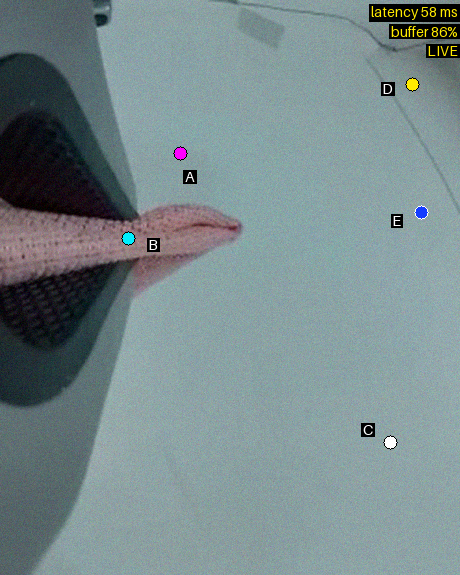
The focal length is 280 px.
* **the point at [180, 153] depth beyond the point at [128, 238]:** 23 in
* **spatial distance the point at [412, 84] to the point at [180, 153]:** 48 in
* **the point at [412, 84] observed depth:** 38 in
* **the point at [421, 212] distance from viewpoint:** 32 in
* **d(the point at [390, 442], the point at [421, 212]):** 29 in
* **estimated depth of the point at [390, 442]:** 25 in
